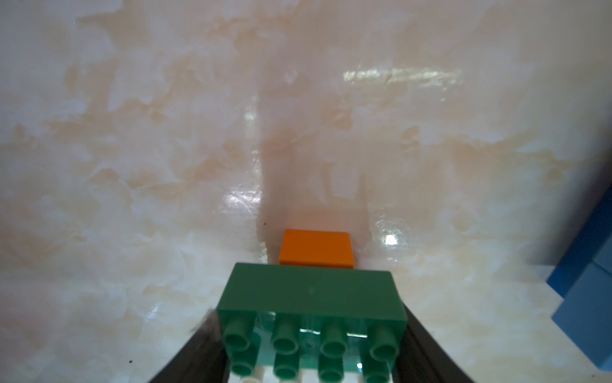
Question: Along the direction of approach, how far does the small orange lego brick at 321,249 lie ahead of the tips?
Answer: 0.008m.

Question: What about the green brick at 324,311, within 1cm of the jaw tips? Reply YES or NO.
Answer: NO.

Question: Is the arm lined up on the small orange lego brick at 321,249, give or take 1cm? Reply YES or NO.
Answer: NO.

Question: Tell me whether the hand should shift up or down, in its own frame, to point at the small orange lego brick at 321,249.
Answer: Up.

